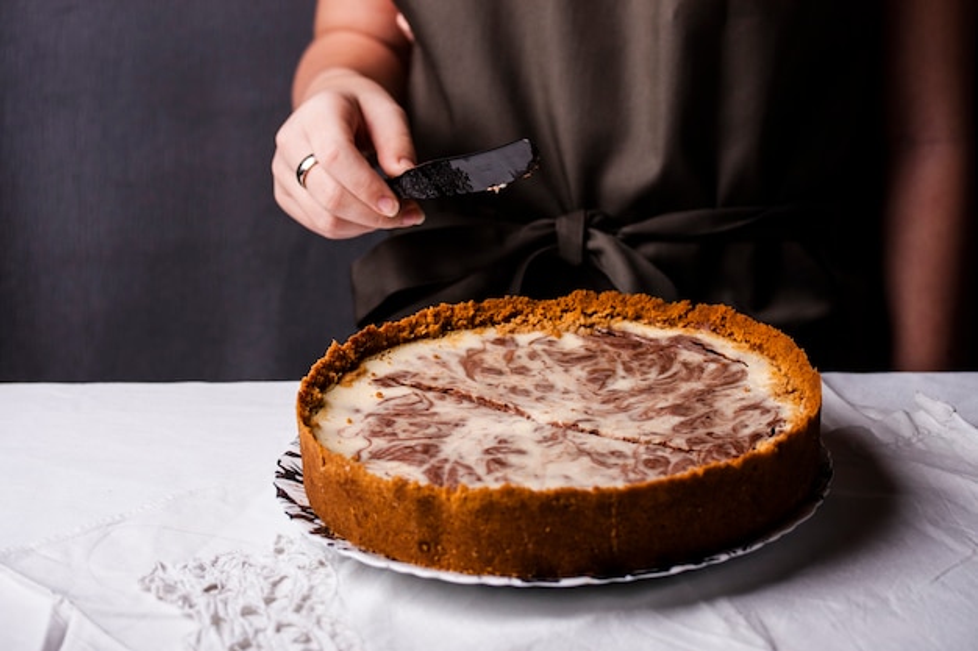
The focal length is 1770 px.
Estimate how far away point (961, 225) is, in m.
1.240
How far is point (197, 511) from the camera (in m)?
0.906
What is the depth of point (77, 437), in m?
1.003
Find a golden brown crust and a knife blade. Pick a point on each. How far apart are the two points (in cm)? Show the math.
Golden brown crust: at (564, 512), depth ≈ 78.7 cm
Knife blade: at (467, 172), depth ≈ 102.1 cm
Gap across the image ≈ 17.8 cm
Depth gap = 102.1 - 78.7 = 23.4 cm
Straight-line distance = sqrt(gap across the image^2 + depth gap^2) = sqrt(17.8^2 + 23.4^2) = 29.4 cm
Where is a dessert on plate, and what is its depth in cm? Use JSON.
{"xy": [560, 433], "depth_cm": 86.6}
